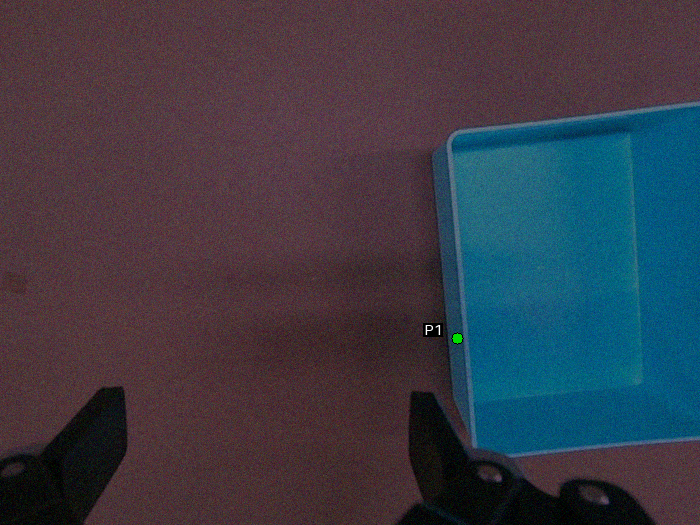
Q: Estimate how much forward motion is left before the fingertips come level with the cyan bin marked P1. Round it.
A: approximately 32cm
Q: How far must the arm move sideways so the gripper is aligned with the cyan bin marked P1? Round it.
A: 17cm to the right
